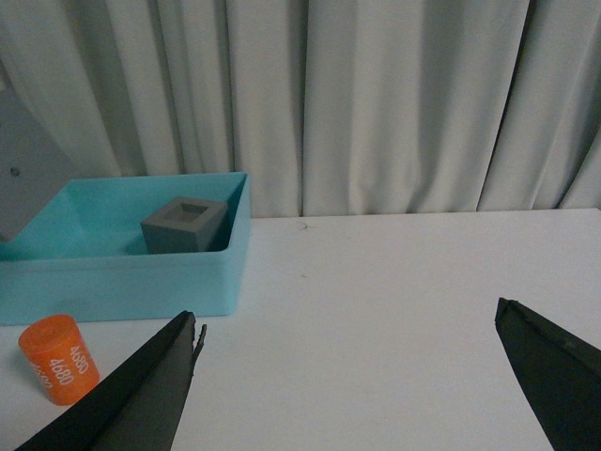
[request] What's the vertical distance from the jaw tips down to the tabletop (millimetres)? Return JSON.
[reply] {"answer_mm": 266}
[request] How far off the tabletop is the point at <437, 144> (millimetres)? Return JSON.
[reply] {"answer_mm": 133}
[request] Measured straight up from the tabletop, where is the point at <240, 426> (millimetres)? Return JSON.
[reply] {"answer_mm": 0}
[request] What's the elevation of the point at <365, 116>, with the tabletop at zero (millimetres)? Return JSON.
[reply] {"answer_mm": 184}
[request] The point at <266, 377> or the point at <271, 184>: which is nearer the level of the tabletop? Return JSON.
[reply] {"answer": "point at <266, 377>"}
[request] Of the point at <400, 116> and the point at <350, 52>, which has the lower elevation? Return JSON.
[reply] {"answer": "point at <400, 116>"}
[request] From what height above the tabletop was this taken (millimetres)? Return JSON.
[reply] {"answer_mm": 337}
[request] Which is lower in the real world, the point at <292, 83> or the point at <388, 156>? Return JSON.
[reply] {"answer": "point at <388, 156>"}
